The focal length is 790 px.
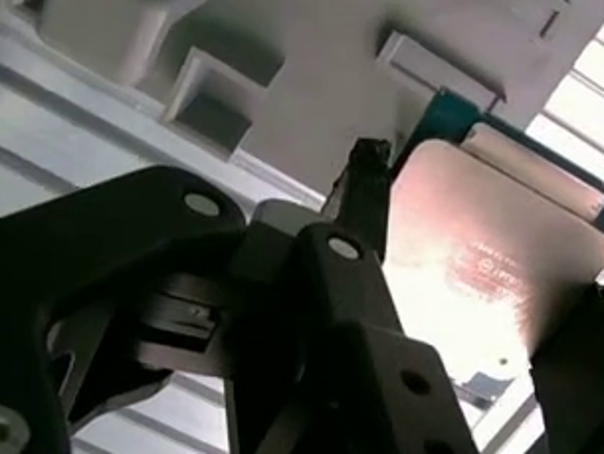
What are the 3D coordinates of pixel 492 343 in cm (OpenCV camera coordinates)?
(3.7, 2.3, 15.0)

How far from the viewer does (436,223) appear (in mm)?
140

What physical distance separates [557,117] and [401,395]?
12.02 inches

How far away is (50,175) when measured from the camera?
0.42 metres

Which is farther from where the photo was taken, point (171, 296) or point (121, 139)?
point (121, 139)

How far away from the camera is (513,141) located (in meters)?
0.14

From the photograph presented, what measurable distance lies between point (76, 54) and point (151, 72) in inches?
5.95

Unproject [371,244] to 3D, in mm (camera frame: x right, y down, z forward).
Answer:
(11, 3, 119)

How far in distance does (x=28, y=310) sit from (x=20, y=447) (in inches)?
0.72

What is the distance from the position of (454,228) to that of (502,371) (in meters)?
0.03

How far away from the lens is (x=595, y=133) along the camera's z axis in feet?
1.18

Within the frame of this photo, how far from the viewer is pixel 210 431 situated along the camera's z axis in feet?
1.55

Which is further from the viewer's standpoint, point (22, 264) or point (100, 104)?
point (100, 104)

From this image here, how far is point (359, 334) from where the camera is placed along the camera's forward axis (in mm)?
89

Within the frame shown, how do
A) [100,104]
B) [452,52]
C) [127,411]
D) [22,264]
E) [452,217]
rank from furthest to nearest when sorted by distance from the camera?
[127,411] > [100,104] > [452,52] > [452,217] > [22,264]

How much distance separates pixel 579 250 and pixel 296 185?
0.872 feet

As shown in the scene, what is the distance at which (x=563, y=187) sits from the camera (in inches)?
5.36

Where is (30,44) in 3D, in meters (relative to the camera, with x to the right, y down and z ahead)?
(-0.121, -0.081, 0.388)

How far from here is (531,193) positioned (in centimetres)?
13.5

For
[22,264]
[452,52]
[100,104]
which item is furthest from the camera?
[100,104]

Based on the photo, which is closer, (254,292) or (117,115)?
(254,292)

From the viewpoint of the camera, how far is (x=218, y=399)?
463 mm

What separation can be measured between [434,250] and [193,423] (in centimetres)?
36.0
